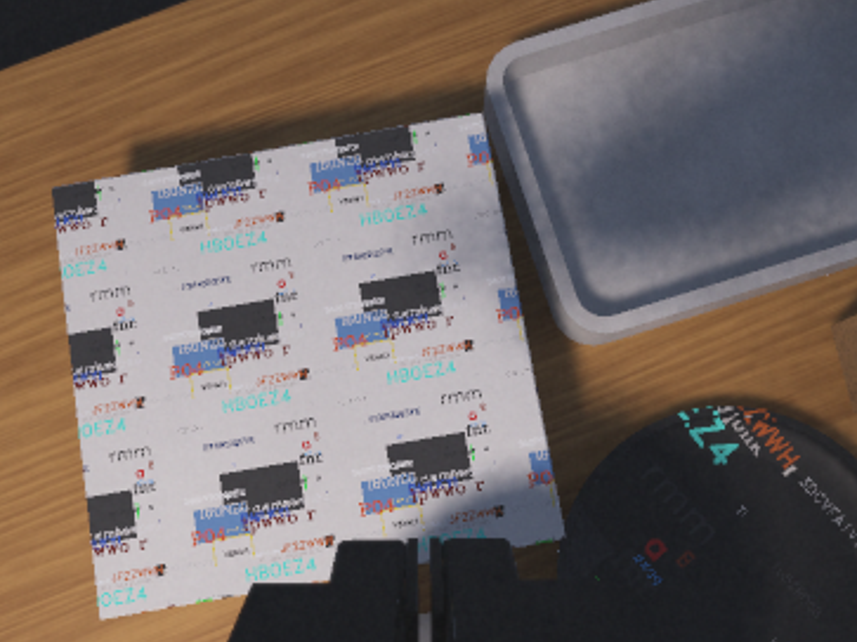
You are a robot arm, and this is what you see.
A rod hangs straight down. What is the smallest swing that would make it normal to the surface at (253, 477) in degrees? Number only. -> 0
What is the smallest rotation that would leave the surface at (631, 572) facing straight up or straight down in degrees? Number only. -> 0
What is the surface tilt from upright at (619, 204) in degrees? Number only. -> 90
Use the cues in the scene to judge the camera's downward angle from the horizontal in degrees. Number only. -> 77
